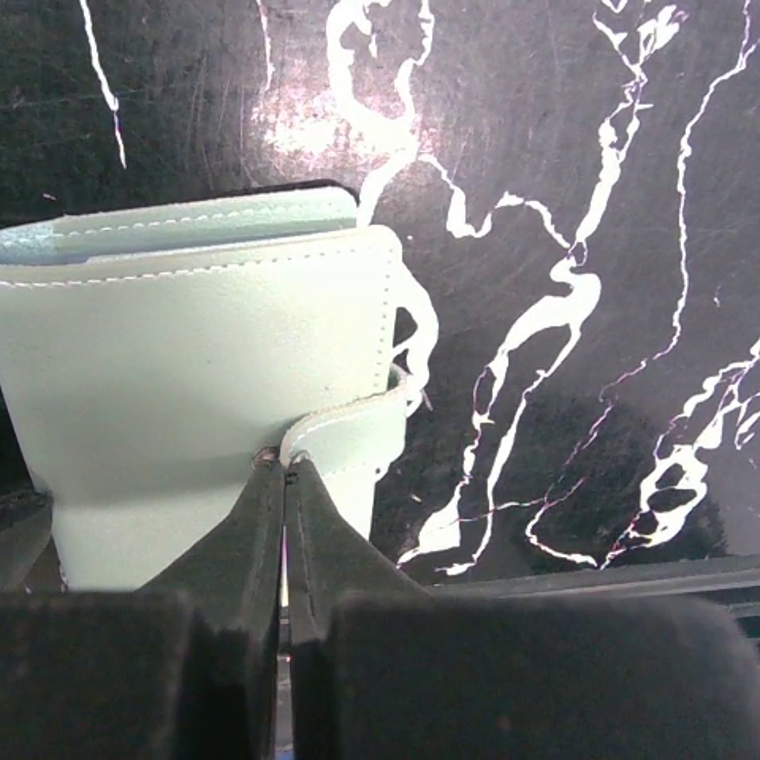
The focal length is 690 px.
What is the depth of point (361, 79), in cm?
12.5
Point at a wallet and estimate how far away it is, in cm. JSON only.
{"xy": [187, 320], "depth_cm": 12.8}
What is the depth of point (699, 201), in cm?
15.4
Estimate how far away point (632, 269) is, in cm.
16.2
